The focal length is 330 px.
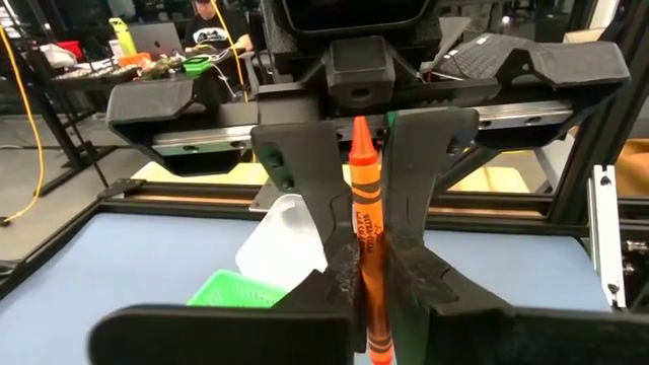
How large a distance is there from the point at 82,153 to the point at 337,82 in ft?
10.267

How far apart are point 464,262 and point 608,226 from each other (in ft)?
0.514

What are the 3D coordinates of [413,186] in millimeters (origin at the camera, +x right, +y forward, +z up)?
(31, 117, 0)

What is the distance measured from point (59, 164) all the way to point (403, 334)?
3295 mm

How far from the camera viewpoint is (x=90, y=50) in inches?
85.30

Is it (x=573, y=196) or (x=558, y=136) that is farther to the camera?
(x=573, y=196)

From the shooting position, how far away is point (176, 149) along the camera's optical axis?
5.34 inches

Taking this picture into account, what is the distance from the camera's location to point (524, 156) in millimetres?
637

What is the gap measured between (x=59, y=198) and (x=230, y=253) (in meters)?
2.424

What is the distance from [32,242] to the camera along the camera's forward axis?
183.4 centimetres

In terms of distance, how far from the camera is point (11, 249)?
1804 millimetres

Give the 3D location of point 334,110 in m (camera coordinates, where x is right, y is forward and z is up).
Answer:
(0.003, 0.130, 0.030)

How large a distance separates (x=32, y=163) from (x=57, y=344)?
3147 mm

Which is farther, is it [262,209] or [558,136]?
[262,209]

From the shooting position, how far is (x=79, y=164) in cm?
248.0

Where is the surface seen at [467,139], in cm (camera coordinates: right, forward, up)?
(5.1, 11.8, 1.7)

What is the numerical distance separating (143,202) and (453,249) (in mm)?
496

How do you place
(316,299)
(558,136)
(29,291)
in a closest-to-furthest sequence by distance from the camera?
(316,299), (558,136), (29,291)

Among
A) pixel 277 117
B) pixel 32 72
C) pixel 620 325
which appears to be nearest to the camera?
pixel 620 325

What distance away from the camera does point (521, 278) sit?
0.375 metres

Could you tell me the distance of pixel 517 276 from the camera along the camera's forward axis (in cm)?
37.9

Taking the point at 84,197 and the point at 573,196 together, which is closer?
the point at 573,196

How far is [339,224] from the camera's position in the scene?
11.6cm
